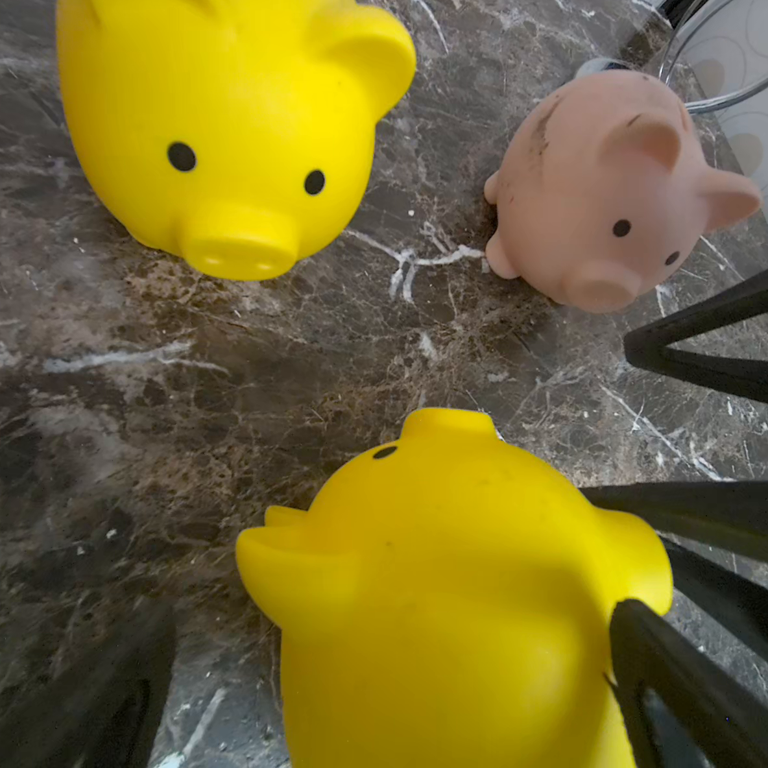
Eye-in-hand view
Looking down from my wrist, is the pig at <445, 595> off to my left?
No.
